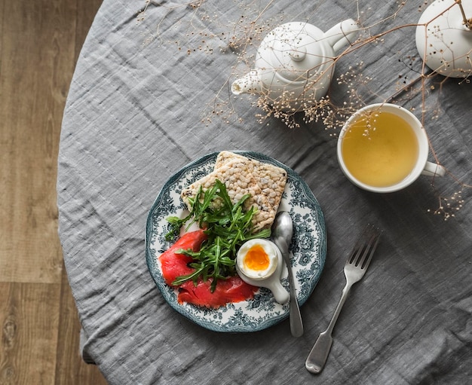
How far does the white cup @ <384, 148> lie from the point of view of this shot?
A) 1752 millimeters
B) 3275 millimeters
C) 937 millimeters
C
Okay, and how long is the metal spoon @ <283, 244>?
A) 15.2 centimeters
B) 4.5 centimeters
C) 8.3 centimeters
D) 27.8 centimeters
A
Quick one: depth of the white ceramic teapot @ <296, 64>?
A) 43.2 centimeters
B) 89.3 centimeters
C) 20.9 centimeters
B
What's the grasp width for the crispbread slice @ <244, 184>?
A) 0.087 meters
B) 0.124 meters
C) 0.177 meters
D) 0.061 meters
A
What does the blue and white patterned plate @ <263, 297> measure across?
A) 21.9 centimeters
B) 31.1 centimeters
A
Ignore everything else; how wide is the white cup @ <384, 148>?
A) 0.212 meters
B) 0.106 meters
B
